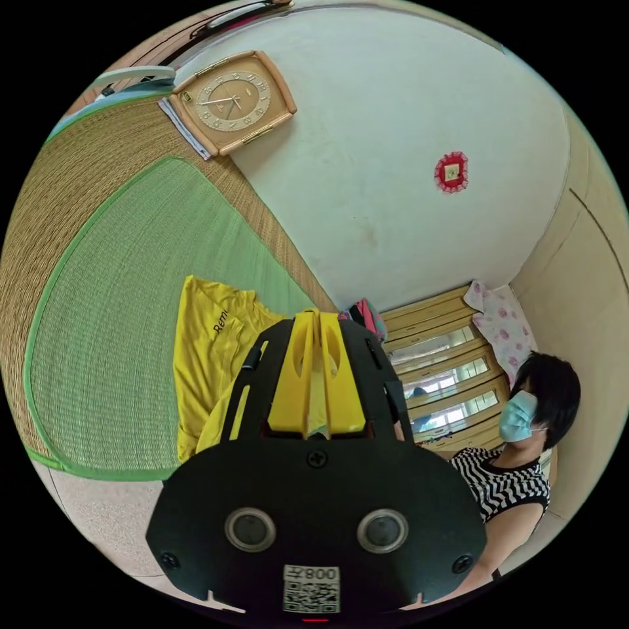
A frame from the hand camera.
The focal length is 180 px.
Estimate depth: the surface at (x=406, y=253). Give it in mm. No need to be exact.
Approximately 1263 mm.
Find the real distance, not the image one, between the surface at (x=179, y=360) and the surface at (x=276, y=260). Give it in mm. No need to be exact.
631 mm
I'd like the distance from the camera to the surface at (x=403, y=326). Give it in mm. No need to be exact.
It's 1898 mm away.
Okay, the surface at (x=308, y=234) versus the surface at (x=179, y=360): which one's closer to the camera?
Going with the surface at (x=179, y=360).
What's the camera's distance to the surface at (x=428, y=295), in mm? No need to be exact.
Looks like 1911 mm.
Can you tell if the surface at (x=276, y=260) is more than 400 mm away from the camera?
Yes.
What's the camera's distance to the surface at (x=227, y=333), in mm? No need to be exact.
378 mm.
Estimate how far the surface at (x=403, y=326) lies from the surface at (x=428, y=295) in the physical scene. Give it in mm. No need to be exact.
Looks like 489 mm.
